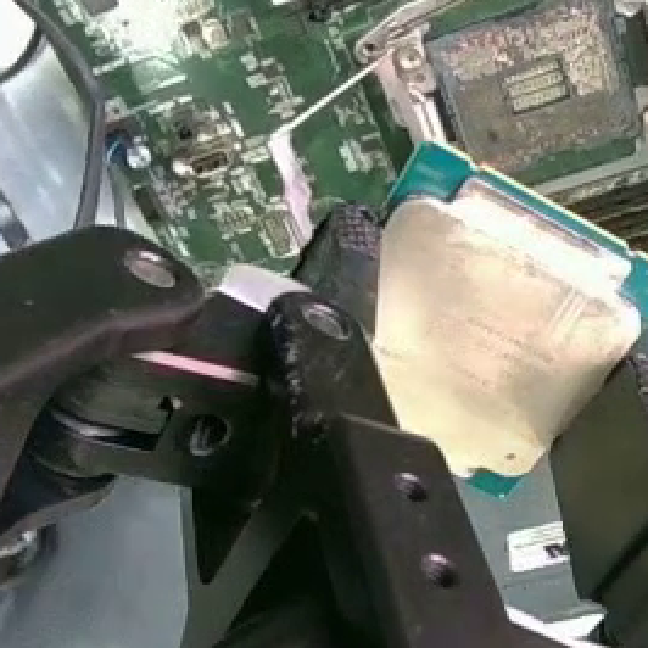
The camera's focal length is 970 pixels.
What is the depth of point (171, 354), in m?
0.103
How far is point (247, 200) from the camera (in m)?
0.339
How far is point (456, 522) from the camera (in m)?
0.086
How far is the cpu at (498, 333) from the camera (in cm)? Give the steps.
True size ≈ 4.0 cm
Opposite edges: (377, 264), (595, 389)
Apparent size = sqrt((595 - 377)^2 + (389 - 264)^2) = 251 px
Depth = focal length * true size / apparent size = 970 * 4.0 / 251 = 15.5 cm
